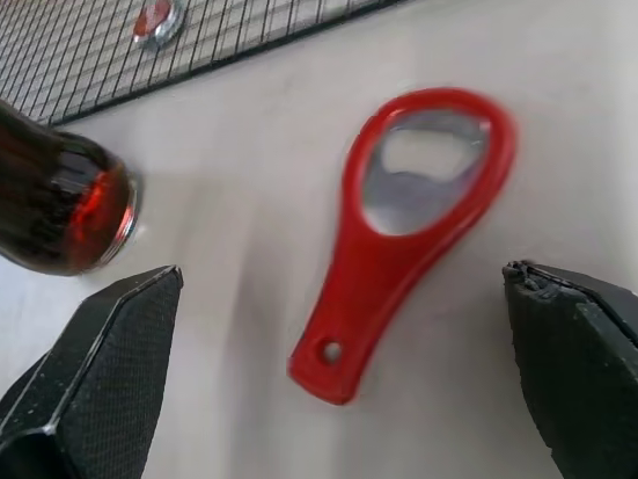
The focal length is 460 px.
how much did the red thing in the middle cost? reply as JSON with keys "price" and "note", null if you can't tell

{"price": null, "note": "can't tell the price from a photo"}

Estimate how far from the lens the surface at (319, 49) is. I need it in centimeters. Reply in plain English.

It's about 15.8 cm away.

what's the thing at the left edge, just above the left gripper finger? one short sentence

It's a dark brown glass bottle, only partly in view.

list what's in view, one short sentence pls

There's a red bottle opener, a dark glass bottle, a red and silver bottle cap, a black wire rack and two black gripper fingers, over a pale surface.

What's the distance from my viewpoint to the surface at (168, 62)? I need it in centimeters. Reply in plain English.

Roughly 20.1 cm from the viewpoint.

